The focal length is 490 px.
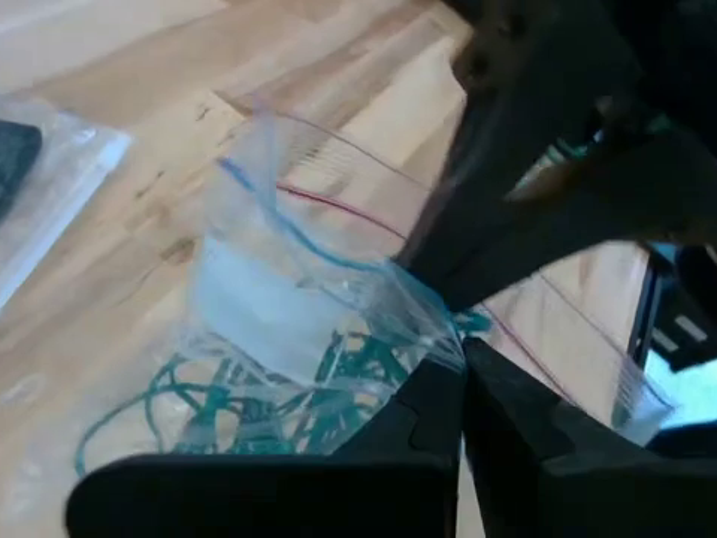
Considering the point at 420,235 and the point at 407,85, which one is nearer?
the point at 420,235

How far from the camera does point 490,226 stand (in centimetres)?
10.8

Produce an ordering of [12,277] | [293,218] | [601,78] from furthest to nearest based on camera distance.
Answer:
[293,218], [12,277], [601,78]

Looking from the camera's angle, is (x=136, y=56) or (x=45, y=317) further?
(x=136, y=56)

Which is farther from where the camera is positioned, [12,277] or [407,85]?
[407,85]

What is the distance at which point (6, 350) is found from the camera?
0.221 m

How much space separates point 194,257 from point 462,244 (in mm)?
199

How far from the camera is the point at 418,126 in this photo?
0.397 m

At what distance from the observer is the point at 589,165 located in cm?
10.6

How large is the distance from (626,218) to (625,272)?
35.2cm

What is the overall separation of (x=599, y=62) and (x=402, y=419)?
80mm

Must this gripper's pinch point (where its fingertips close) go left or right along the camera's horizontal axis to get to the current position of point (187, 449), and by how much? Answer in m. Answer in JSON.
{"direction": "left", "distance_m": 0.096}

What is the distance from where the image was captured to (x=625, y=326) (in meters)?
0.375

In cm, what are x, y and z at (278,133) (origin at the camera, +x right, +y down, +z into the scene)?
(-5.4, -9.2, 33.7)

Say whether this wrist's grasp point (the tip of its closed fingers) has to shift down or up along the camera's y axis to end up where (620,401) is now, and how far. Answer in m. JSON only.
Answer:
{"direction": "down", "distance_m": 0.076}

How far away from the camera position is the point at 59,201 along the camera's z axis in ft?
0.817

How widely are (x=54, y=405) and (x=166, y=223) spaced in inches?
4.15

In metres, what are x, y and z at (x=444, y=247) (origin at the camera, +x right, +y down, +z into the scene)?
(0.020, -0.005, 0.109)

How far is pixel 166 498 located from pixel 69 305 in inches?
9.34

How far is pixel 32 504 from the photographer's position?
0.655 ft

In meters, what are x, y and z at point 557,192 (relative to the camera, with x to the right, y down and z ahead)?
(0.046, -0.018, 0.108)

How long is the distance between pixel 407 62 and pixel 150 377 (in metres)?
0.338

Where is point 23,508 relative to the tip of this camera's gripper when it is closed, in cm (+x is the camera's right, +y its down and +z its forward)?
(-15.0, 7.4, 9.0)

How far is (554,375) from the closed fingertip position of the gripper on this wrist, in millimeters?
253

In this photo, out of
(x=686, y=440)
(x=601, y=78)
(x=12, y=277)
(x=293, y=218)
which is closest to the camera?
(x=601, y=78)

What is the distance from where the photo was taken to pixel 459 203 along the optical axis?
0.107m

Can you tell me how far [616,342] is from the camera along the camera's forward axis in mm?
362
